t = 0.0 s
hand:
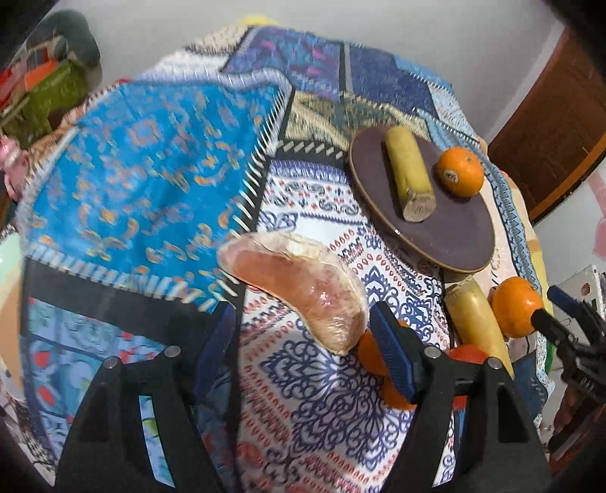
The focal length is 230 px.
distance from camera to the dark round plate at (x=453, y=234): 20.4 cm
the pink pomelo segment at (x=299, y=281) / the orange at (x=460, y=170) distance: 21.4 cm
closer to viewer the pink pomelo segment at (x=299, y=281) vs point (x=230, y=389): Point (x=230, y=389)
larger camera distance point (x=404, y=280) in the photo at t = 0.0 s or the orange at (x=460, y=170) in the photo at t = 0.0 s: The orange at (x=460, y=170) in the photo at t = 0.0 s
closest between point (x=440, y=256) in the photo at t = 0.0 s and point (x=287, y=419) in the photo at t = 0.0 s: Point (x=287, y=419) in the photo at t = 0.0 s
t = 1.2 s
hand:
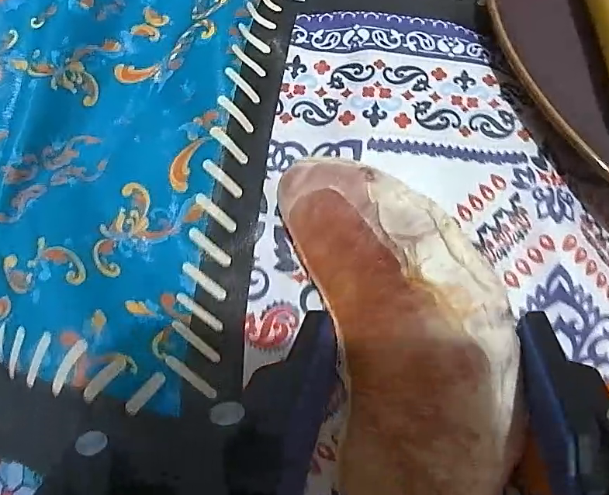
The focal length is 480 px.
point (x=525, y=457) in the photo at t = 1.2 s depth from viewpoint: 10.0 cm
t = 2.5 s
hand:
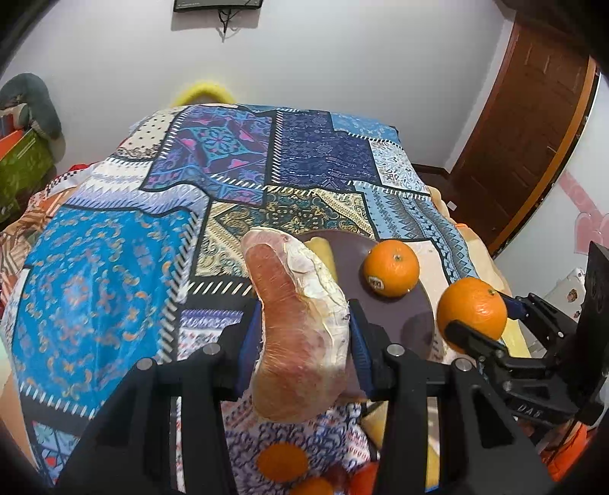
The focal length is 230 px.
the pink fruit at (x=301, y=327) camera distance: 10.4 cm
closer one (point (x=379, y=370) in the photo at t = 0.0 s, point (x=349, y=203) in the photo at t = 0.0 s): Point (x=379, y=370) in the photo at t = 0.0 s
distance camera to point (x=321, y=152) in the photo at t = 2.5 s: 42.6 cm
